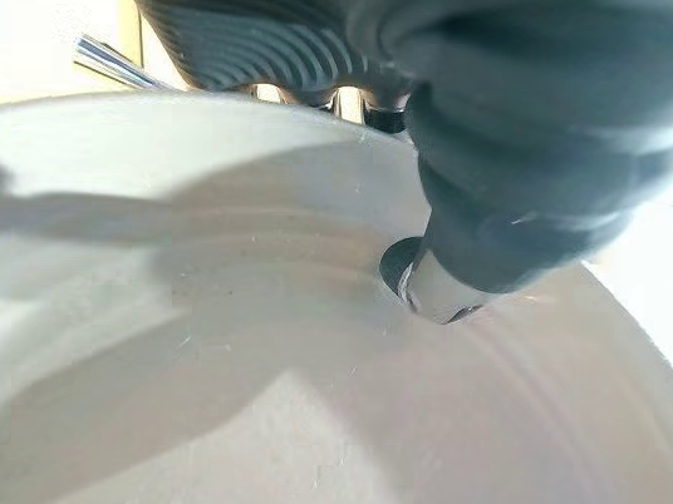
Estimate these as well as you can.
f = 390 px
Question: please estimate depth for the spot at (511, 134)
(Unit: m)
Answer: About 0.044 m

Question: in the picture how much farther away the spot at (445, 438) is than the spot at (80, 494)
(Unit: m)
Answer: About 0.025 m

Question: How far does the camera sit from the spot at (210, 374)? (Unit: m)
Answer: About 0.079 m

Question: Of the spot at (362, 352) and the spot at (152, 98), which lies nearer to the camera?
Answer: The spot at (152, 98)

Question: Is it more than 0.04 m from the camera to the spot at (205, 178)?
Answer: Yes

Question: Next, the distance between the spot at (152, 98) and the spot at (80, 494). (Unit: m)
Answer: About 0.067 m

